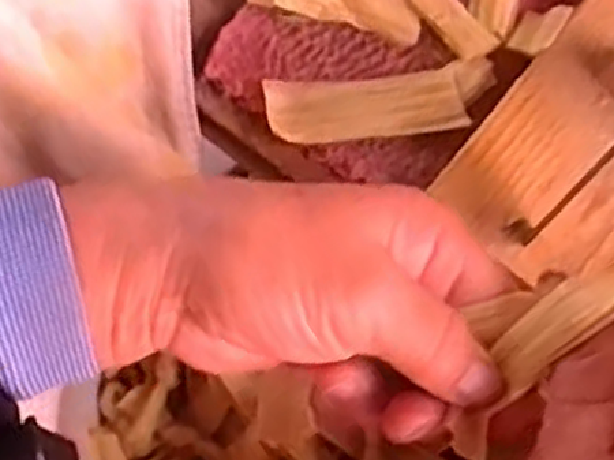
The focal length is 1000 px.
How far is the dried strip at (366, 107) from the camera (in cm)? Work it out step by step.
Edges: (267, 113), (464, 102)
Real size: about 7.7 cm
Size in the image = sqrt((464 - 267)^2 + (113 - 102)^2) = 197 px
Depth = focal length * real size / size in the image = 1000 * 7.7 / 197 = 39.1 cm
